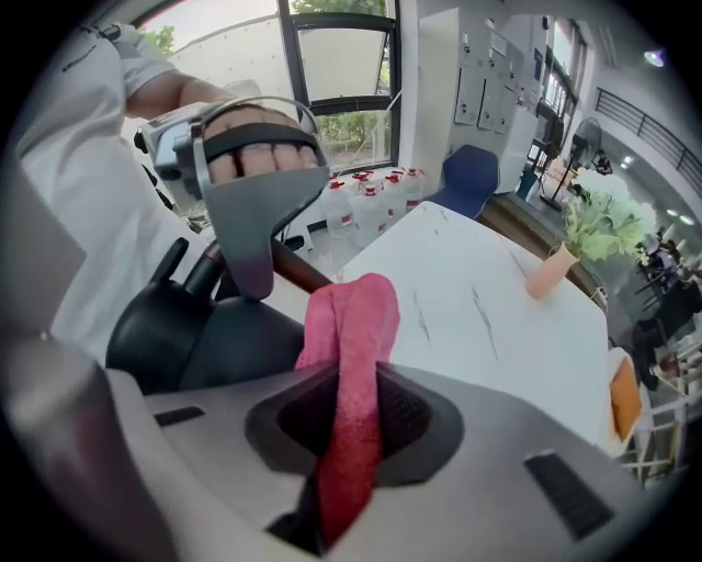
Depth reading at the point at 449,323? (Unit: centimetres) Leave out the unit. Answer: 26.3
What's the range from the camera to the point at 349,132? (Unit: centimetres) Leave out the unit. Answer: 137.2
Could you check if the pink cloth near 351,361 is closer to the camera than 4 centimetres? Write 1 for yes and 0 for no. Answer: 0
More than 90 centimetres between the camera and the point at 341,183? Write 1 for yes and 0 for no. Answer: 1
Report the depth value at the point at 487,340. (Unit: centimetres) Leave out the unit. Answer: 23.5
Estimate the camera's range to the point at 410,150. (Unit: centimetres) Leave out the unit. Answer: 140.4
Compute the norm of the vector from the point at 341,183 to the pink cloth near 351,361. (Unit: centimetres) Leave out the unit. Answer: 144.3
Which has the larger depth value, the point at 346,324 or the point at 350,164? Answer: point at 350,164
